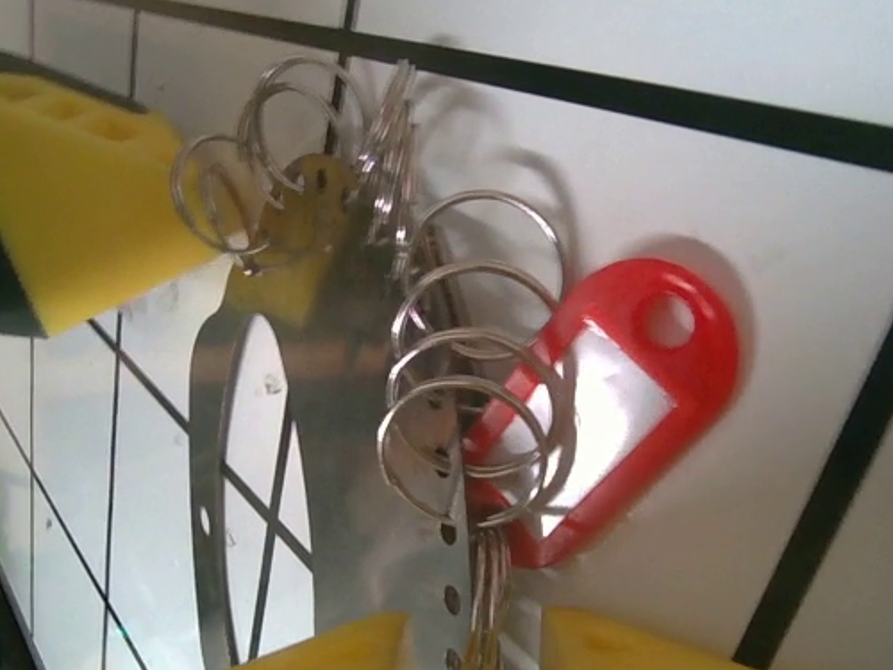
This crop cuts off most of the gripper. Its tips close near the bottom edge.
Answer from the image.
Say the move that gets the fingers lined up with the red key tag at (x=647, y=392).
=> 2.0 centimeters right, 3.3 centimeters up.
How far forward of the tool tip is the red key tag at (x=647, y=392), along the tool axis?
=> About 0.9 centimeters.
